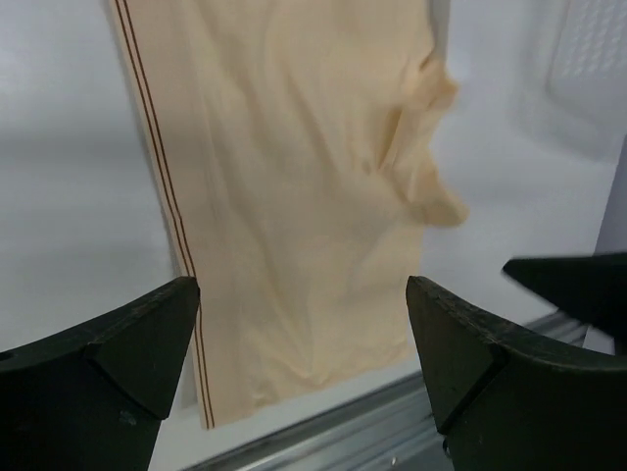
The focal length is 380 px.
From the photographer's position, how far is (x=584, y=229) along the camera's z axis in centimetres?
59.4

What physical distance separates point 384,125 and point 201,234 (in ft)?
0.547

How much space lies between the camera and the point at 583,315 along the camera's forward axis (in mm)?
234

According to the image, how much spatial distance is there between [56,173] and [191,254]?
0.274ft

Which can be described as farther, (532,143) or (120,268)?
(532,143)

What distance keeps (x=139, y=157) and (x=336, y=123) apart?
0.137 metres

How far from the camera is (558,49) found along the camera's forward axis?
1.393ft

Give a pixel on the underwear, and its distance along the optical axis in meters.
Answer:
(294, 177), 0.269 meters

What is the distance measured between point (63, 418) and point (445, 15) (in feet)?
1.124

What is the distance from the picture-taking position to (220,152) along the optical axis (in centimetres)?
23.6

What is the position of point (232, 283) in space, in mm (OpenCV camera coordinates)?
(-57, 29, 262)

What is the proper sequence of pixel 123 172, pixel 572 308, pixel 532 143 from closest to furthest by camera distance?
pixel 123 172 → pixel 572 308 → pixel 532 143

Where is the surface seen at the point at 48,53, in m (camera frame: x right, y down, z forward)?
(-0.126, -0.088, 0.179)

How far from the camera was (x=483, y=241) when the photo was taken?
435 mm

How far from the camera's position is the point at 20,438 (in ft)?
0.208

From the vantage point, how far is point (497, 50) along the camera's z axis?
0.370 meters

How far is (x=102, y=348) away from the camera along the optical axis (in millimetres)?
85

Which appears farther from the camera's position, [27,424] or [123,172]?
[123,172]
